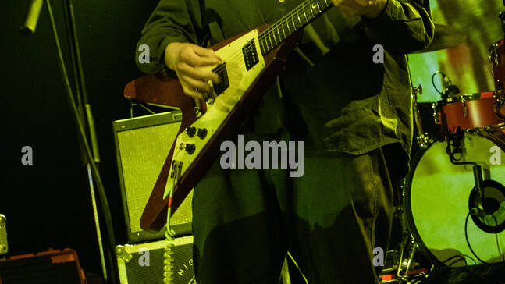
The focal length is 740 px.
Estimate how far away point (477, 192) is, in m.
4.699
